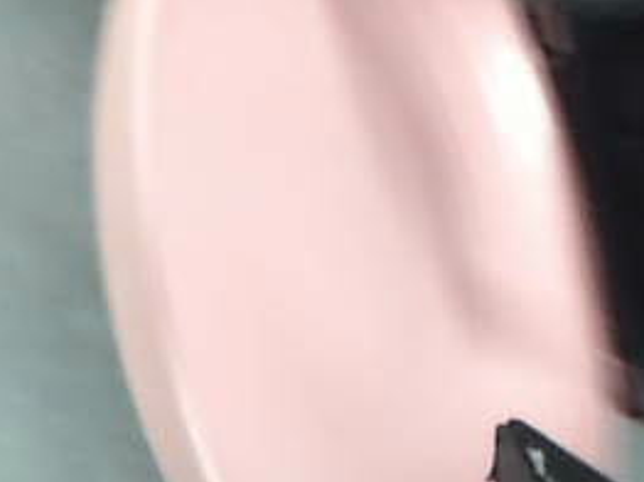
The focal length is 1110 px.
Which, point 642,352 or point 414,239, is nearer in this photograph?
point 414,239

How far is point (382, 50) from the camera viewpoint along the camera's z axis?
0.297 metres

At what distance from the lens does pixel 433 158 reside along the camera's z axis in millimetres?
307

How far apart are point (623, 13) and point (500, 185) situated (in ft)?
0.224

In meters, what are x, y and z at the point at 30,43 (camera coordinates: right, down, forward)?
(-0.092, -0.063, 0.343)

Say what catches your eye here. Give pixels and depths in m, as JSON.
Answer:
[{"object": "pink plate", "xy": [335, 269], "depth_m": 0.275}]

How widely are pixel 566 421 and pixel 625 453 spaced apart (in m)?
0.037

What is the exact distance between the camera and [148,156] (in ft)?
0.601

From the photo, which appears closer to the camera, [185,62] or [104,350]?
[185,62]

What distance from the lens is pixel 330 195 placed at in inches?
10.92

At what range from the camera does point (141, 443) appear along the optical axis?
0.341 meters

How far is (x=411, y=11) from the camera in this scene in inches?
11.88

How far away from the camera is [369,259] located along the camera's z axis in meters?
0.287

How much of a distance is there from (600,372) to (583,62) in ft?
0.291

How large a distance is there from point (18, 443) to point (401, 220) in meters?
0.141

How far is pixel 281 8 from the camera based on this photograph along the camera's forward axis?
263 mm

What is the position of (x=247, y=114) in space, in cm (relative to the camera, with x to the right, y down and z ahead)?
(-1.7, -2.8, 24.9)

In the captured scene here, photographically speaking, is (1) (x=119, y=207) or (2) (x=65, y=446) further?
(2) (x=65, y=446)
